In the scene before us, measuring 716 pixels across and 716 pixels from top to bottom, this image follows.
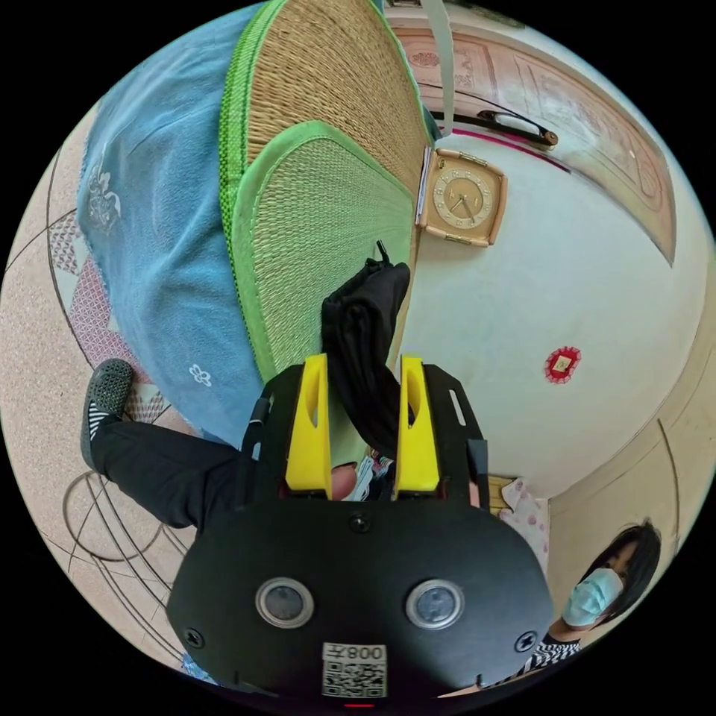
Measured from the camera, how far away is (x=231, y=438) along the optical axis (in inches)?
10.94
